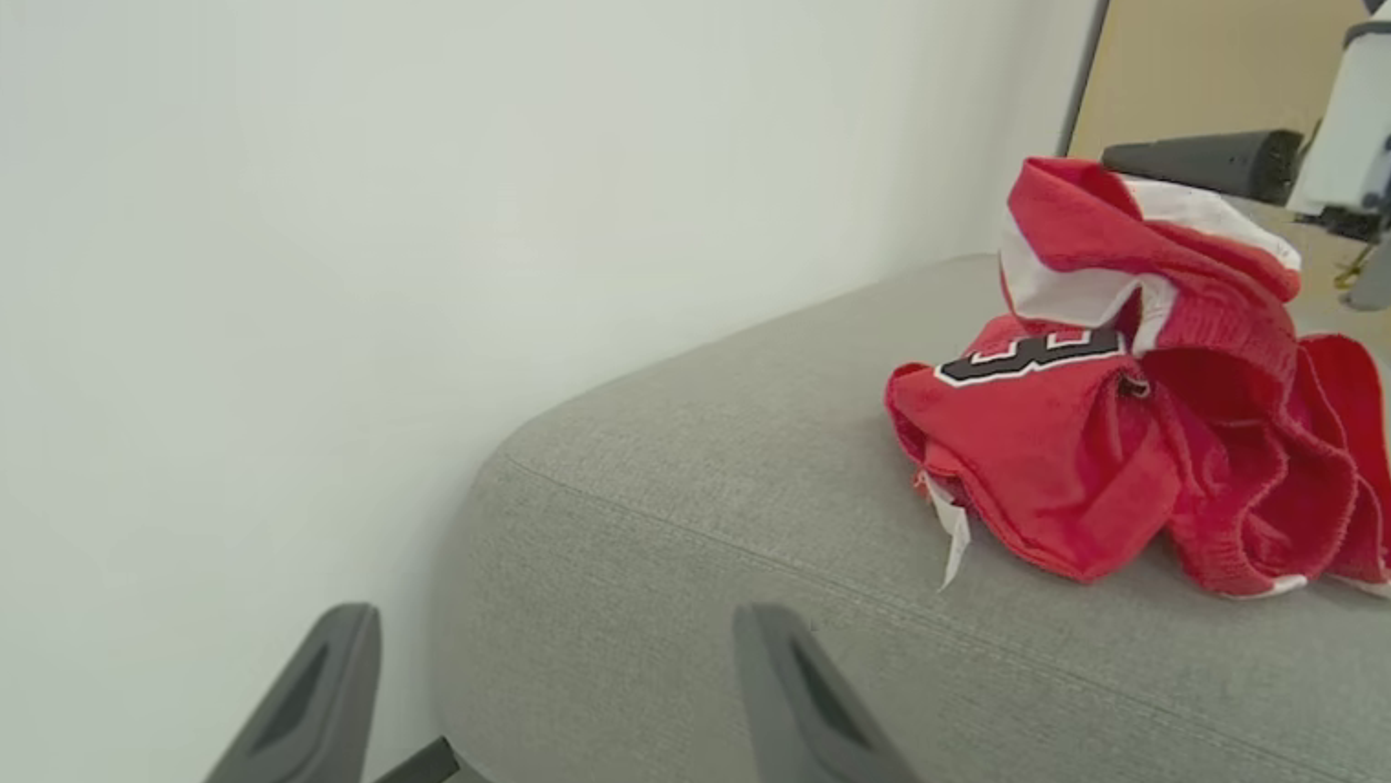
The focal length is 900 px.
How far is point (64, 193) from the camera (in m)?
0.353
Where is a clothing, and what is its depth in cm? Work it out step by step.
Location: (1133, 416)
Edge pixels: (1096, 577), (1296, 258)
Span in the image = √((1296 − 1096)² + (577 − 258)²) = 377 px
True span ≈ 15.2 cm
Depth = focal length × true span ÷ span in the image = 900 × 15.2 ÷ 377 = 36.3 cm
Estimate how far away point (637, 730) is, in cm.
49.7
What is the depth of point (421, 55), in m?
0.463
